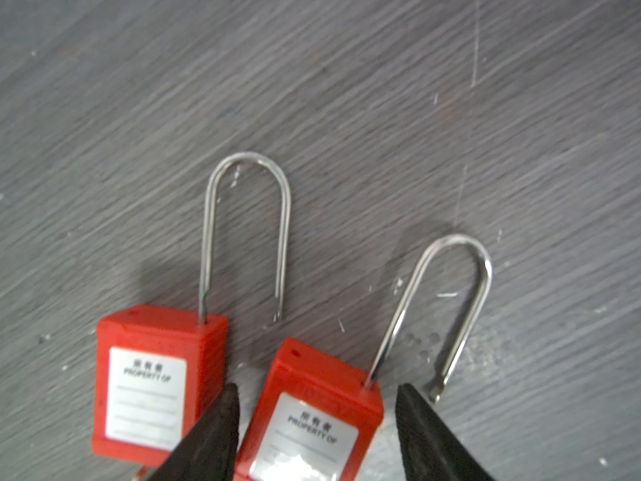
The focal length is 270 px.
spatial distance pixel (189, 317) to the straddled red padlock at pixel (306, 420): 6 cm
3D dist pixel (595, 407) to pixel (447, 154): 10 cm
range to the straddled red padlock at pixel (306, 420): 9 cm
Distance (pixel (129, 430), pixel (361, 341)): 9 cm
